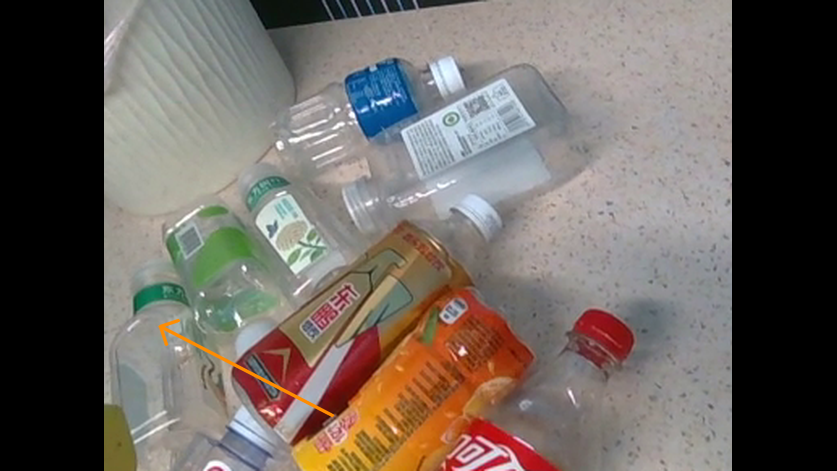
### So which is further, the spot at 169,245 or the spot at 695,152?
That would be the spot at 169,245.

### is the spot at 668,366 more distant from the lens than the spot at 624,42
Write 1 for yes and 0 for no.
0

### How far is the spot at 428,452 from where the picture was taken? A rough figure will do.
I'd say 32cm.

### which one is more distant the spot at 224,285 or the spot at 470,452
The spot at 224,285, it's more distant.

